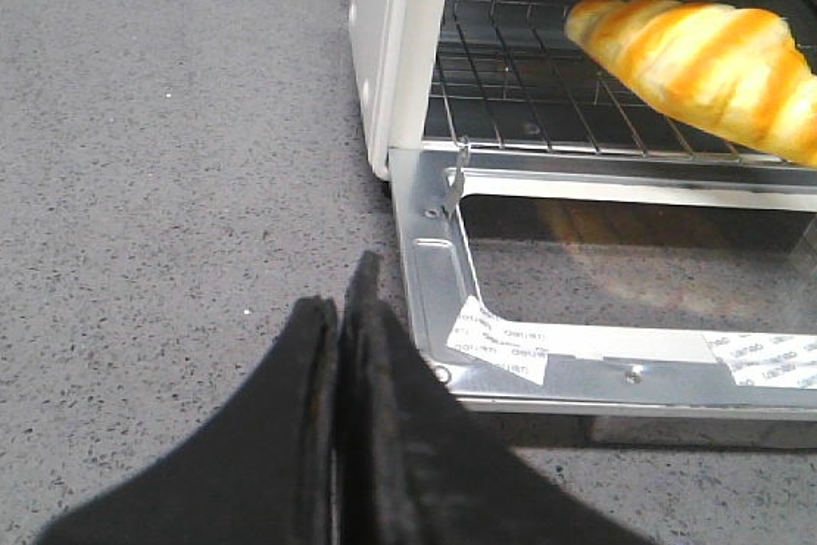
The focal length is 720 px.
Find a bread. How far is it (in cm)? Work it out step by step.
Pixel: (723, 68)
Edge pixels: (683, 122), (722, 4)
Apparent span = √((722 - 683)² + (122 - 4)²) = 124 px
True span ≈ 6.3 cm
Distance = focal length × true span / apparent span = 720 × 6.3 / 124 = 36.6 cm
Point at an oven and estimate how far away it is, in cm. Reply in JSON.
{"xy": [611, 262], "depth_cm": 38.7}
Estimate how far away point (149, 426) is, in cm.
28.0
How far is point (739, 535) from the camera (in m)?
0.263
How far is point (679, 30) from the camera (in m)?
0.363
